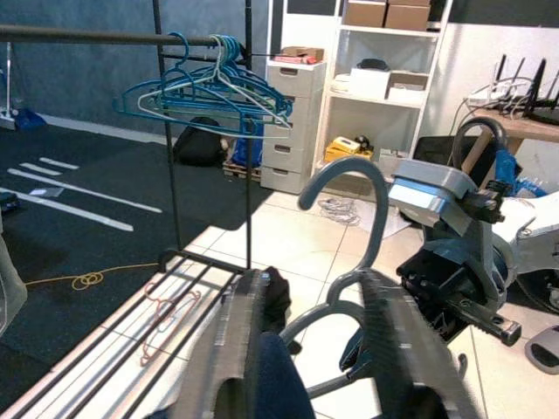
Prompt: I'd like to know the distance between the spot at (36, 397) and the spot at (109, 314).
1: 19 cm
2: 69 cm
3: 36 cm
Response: 3

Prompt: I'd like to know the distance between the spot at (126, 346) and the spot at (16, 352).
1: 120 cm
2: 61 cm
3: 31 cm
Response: 3

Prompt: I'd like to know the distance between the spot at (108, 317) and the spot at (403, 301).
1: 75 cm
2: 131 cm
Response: 2

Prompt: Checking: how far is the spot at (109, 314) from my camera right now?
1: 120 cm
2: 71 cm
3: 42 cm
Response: 1

